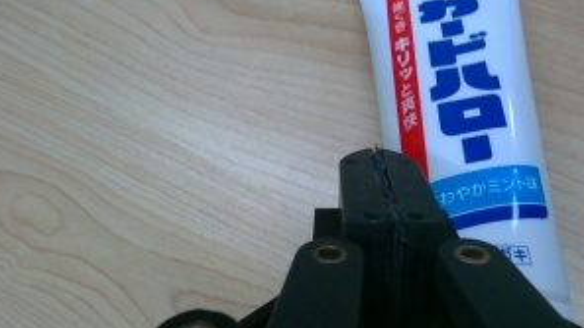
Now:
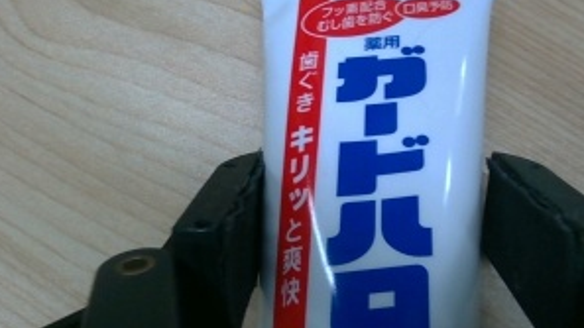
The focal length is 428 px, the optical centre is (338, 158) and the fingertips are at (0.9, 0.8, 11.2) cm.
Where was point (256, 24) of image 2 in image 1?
[353, 7]
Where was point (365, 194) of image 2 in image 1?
[450, 64]
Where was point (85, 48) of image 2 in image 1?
[238, 36]
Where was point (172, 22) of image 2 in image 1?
[295, 14]
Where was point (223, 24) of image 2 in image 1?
[330, 10]
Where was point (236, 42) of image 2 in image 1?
[341, 19]
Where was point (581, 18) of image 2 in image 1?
out of view
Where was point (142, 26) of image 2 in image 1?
[275, 19]
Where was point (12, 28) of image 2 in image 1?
[190, 31]
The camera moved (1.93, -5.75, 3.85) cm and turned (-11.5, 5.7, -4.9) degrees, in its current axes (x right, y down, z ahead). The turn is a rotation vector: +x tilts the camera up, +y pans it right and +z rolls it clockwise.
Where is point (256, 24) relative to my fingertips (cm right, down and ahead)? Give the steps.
In image 1: (353, 7)
Lens distortion: small
Corrected for the turn = (353, 7) rotated by (11.5, -5.7, 4.9) degrees = (328, -98)
Disparity in y = -98 − 24 = -122 px
Pixels from centre = -98 − 158 = -256 px
Depth = (focal length × move down − pixels from centre × move ahead) / disparity = (428 × (-5.75) − (-256) × 3.85) / (-122) = (-2461 − (-985.6)) / (-122) = -1475.4 / (-122) = 12.1 cm
Right of the camera = (x − centre x) × depth / focal length = (256 − 338) × 12.1 / 428 = -2.3 cm
Down from the camera = (y − centre y) × depth / focal length = (24 − 158) × 12.1 / 428 = -3.8 cm
Offset = (right, down, depth) − fingertips = (-2.3, -3.8, 12.1) − (0.9, 0.8, 11.2) = (-3.2, -4.6, 0.9) cm
Would closing now pinch that exact spot? no
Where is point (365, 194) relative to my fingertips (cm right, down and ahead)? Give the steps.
In image 1: (450, 64)
Lens distortion: small
Corrected for the turn = (450, 64) rotated by (11.5, -5.7, 4.9) degrees = (423, -19)
Disparity in y = -19 − 194 = -213 px
Pixels from centre = -19 − 158 = -177 px
Depth = (focal length × move down − pixels from centre × move ahead) / disparity = (428 × (-5.75) − (-177) × 3.85) / (-213) = (-2461 − (-681.45)) / (-213) = -1779.55 / (-213) = 8.4 cm
Right of the camera = (x − centre x) × depth / focal length = (365 − 338) × 8.4 / 428 = 0.5 cm
Down from the camera = (y − centre y) × depth / focal length = (194 − 158) × 8.4 / 428 = 0.7 cm
Offset = (right, down, depth) − fingertips = (0.5, 0.7, 8.4) − (0.9, 0.8, 11.2) = (-0.4, -0.1, -2.8) cm
Would closing now pinch that exact spot? maybe
